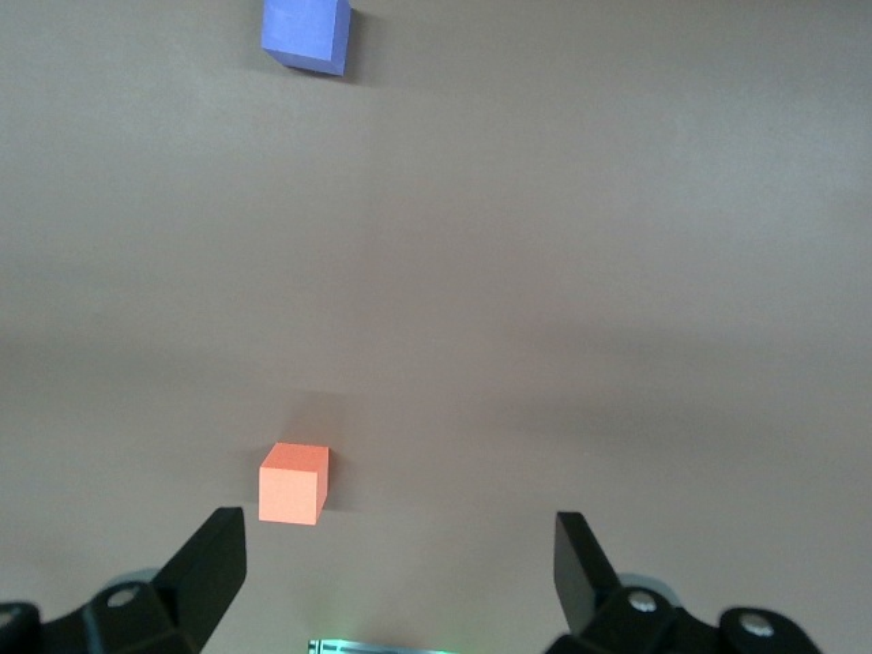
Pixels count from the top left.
(1) If the photo is trimmed a little at a time from the bottom, which of the blue block seen at (304,34) or the orange block seen at (292,469) gets cut off first?
1. the blue block
2. the orange block
Solution: 2
(2) Which of the blue block seen at (304,34) or the orange block seen at (292,469) sits with a smaller gap to the image's lower border?
1. the blue block
2. the orange block
Solution: 2
(3) If this photo were flipped left-to-right, on which side would the blue block seen at (304,34) appear, right or left?
1. left
2. right
Solution: 2
